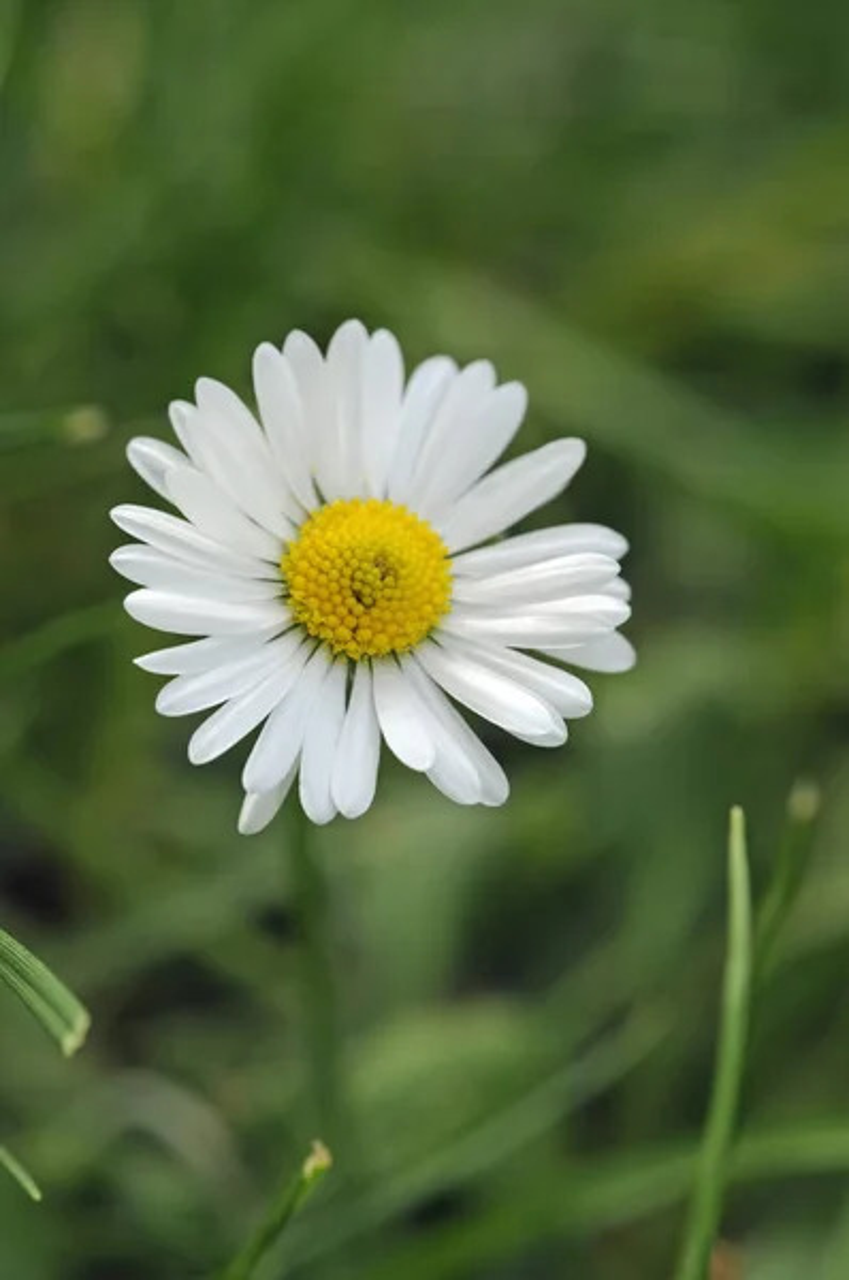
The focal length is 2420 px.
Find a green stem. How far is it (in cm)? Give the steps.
Position in the image: (318, 988)
Edges: (293, 805), (344, 1168)
Apparent span = sqrt((344 - 293)^2 + (1168 - 805)^2) = 367 px
True span ≈ 1.8 cm
Depth = focal length * true span / apparent span = 2420 * 1.8 / 367 = 11.9 cm
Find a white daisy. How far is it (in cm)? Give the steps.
Position in the image: (367, 577)
Edges: (129, 449), (589, 696)
Apparent span = sqrt((589 - 129)^2 + (696 - 449)^2) = 522 px
True span ≈ 2.2 cm
Depth = focal length * true span / apparent span = 2420 * 2.2 / 522 = 10.2 cm
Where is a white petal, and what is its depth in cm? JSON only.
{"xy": [542, 624], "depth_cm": 10.4}
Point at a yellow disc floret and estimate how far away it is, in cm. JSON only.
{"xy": [367, 577], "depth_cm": 10.4}
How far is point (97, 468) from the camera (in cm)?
15.4
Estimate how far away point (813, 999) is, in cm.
14.6
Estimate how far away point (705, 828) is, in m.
0.152
